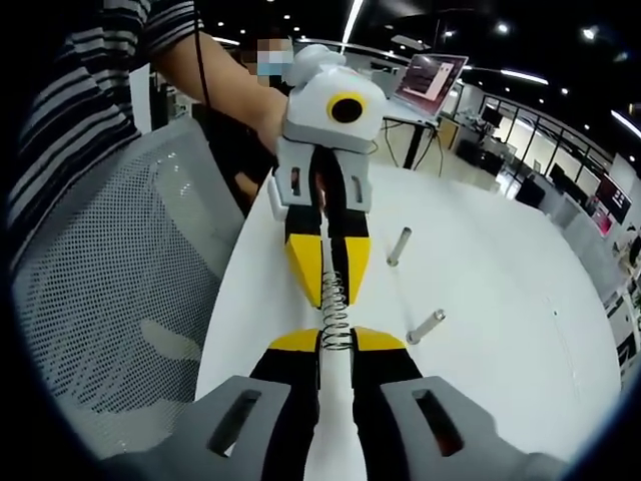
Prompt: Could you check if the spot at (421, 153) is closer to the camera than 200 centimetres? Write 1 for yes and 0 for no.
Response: 0

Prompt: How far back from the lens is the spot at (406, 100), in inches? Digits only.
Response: 24.0

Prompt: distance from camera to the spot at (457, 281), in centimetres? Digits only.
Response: 26.8

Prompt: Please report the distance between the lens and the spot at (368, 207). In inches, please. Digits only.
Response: 6.4

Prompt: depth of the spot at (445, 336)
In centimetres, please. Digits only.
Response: 20.1

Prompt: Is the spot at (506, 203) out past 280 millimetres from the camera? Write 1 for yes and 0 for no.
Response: 1

